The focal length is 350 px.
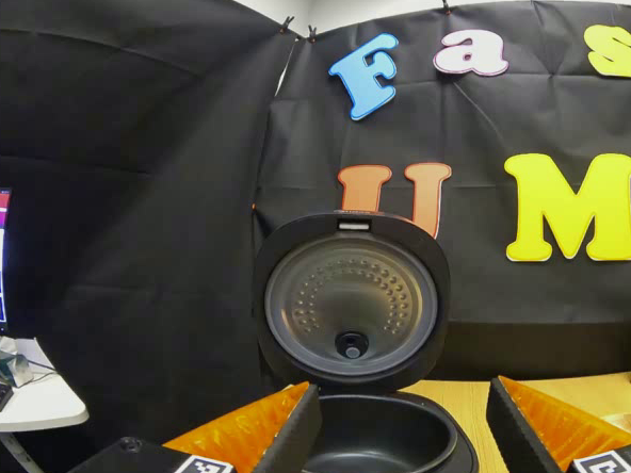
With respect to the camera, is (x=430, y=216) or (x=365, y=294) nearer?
(x=365, y=294)

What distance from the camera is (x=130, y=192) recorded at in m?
0.789

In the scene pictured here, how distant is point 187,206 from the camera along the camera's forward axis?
90.2cm

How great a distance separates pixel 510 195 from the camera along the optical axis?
692 mm

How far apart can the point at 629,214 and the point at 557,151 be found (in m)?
0.247

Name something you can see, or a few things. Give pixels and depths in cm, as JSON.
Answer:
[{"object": "rice cooker", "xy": [376, 469], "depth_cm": 30.0}]

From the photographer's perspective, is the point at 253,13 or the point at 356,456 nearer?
the point at 356,456

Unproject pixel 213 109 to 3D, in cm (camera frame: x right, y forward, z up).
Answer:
(-33.6, 94.7, 43.2)

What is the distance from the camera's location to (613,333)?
52.8 centimetres

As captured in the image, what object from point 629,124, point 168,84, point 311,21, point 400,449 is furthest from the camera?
point 311,21

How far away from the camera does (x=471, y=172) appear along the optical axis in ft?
2.465

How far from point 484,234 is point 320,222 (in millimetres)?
544

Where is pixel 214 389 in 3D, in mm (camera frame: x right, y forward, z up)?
(-328, 884, -496)

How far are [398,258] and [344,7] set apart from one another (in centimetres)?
141.5

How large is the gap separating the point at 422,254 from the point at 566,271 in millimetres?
531

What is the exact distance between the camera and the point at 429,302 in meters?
0.350

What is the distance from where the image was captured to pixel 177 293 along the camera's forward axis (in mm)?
860

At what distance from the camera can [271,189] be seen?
102.0cm
